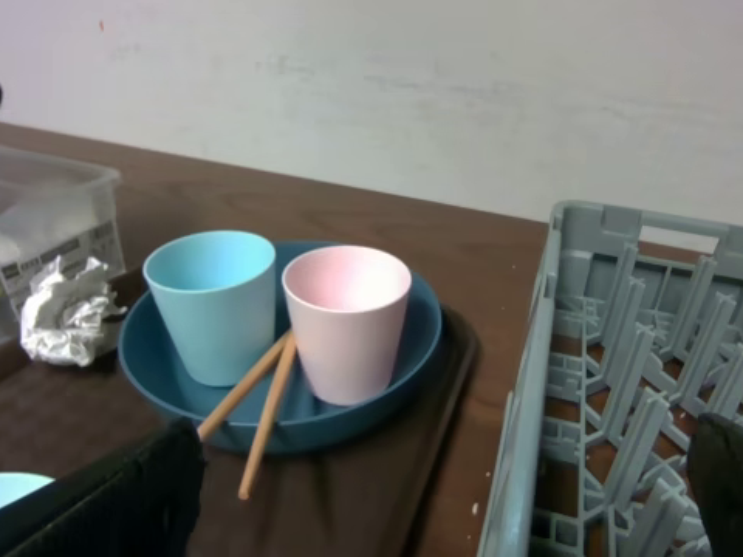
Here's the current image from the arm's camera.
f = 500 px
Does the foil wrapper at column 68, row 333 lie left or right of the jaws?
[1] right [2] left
2
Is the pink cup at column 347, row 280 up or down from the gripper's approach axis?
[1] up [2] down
2
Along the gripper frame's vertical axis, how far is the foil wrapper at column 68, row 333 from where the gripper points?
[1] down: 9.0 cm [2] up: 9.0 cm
1
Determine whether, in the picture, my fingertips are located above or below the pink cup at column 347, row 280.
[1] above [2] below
2
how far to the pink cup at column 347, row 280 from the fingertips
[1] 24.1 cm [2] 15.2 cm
1
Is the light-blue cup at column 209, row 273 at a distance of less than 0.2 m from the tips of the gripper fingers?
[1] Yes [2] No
2
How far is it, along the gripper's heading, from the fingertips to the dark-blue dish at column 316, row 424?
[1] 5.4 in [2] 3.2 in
1
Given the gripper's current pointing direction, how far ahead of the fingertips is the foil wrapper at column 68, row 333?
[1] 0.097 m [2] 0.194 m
2
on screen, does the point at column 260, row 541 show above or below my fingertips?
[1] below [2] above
1
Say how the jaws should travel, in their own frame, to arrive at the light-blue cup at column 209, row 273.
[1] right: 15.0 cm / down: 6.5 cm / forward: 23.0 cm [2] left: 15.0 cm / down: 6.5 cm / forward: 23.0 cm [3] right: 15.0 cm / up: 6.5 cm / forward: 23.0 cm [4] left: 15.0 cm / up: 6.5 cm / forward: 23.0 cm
2
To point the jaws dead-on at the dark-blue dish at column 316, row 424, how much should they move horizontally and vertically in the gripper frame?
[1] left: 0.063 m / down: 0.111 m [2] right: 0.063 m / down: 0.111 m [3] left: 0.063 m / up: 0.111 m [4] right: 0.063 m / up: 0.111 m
1
